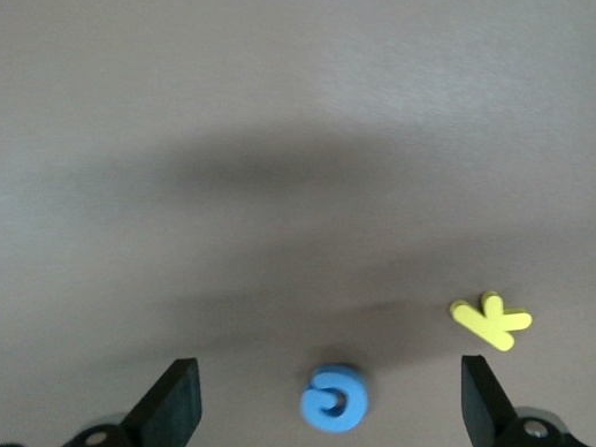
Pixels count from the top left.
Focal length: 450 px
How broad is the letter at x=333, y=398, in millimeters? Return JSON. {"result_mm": 32}
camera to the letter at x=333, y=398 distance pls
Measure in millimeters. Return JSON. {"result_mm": 216}
